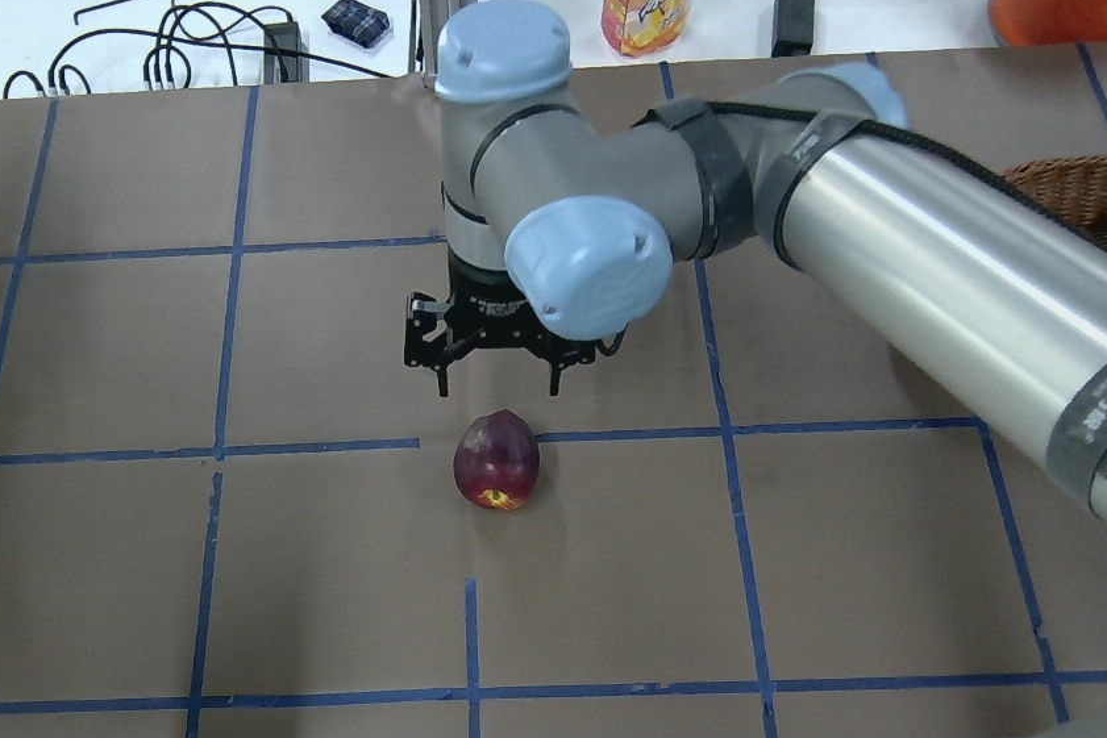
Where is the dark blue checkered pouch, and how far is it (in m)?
(358, 24), 1.212 m
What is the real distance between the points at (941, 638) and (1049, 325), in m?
0.54
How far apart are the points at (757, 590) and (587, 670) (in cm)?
16.7
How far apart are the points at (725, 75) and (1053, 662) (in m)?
0.70
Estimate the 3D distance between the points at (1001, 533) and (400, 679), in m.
0.55
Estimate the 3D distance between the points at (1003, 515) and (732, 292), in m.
0.32
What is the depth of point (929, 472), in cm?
84.6
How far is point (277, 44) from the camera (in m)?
1.19
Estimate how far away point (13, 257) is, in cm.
100.1
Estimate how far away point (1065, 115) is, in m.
1.00
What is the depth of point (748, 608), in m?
0.81
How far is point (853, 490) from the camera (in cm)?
84.2
